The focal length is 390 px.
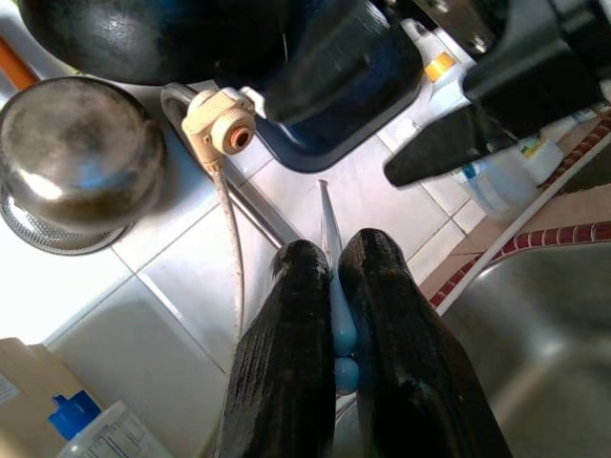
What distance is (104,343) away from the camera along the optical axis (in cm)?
47.0

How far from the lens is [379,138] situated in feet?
1.845

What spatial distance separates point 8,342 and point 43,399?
0.231 feet

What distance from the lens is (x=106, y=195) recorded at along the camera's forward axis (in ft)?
1.261

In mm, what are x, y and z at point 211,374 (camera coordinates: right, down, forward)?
(-122, 181, 480)

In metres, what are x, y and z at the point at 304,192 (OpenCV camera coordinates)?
(-0.006, -0.054, 0.533)

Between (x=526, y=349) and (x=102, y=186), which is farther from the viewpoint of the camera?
(x=526, y=349)

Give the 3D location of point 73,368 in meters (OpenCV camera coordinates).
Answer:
(-0.284, 0.167, 0.461)

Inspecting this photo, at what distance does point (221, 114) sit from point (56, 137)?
17.2 cm

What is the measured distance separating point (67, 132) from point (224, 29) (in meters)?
0.187

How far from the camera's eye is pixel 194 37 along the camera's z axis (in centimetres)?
38.3

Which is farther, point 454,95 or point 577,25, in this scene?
point 454,95

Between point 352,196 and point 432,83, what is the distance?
0.204 metres

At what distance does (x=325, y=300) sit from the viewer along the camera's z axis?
72 millimetres

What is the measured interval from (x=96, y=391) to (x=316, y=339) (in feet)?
1.657

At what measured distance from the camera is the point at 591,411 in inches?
14.72

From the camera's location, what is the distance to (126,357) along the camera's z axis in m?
0.471

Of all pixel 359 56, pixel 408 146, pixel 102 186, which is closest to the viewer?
pixel 359 56

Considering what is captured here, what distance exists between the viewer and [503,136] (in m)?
0.137

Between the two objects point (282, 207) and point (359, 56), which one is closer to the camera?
point (359, 56)

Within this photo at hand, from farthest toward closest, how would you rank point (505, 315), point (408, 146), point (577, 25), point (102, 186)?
point (505, 315)
point (102, 186)
point (408, 146)
point (577, 25)

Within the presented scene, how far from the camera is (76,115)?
0.373 meters

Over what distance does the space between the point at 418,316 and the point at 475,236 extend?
50.8 centimetres
